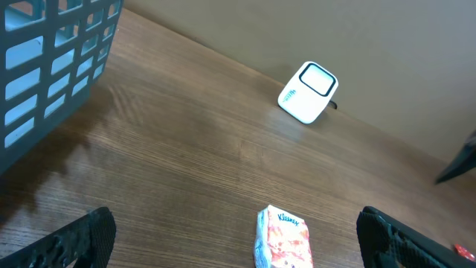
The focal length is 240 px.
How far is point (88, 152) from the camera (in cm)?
24.3
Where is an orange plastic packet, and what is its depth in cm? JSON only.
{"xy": [281, 243], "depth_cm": 23.8}
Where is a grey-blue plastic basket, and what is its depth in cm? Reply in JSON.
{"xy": [56, 32], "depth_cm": 15.0}
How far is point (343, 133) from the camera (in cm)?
57.1
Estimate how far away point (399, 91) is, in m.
0.623
